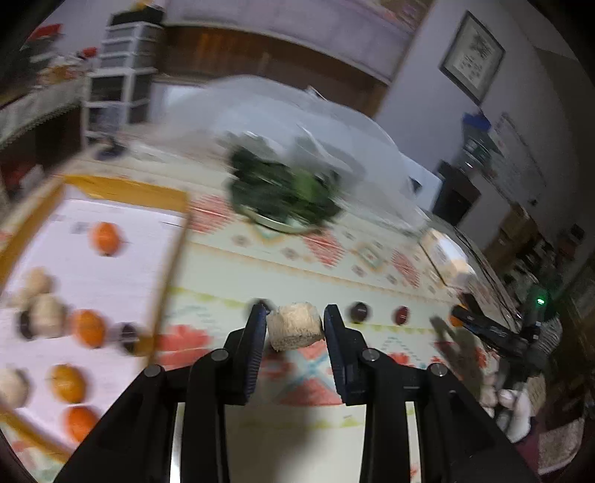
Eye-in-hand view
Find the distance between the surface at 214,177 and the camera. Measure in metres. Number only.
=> 0.396
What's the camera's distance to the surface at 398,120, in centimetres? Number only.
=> 124.4
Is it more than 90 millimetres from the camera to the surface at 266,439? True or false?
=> true
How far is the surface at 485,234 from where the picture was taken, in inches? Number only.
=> 75.3
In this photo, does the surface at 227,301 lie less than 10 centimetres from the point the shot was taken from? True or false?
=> false
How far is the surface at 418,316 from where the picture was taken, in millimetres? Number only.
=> 325
